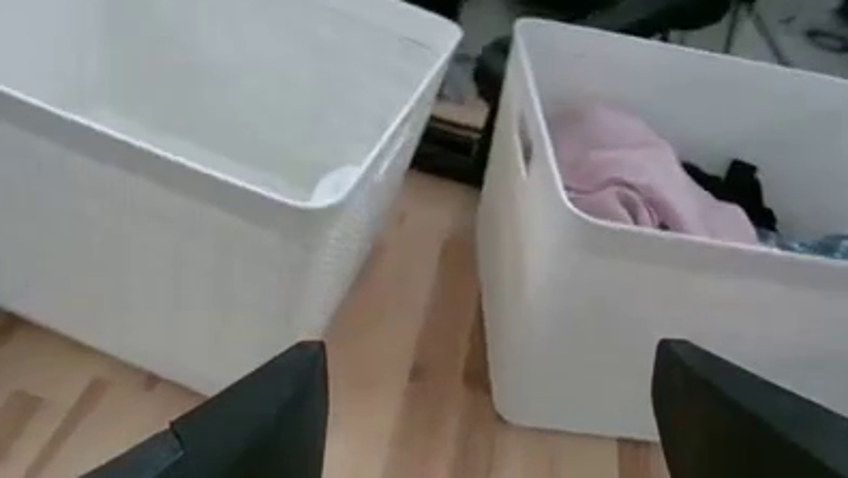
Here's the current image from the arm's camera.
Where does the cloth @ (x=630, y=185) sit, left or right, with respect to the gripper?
From what I can see, right.
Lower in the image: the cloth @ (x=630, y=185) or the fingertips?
In the image, the fingertips appear lower than the cloth @ (x=630, y=185).
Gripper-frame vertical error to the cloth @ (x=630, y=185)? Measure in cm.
Move the gripper 7.5 cm down.
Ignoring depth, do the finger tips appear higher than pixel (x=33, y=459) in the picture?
Yes.
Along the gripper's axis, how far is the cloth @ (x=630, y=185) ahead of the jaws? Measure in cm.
Looks like 39.3 cm.
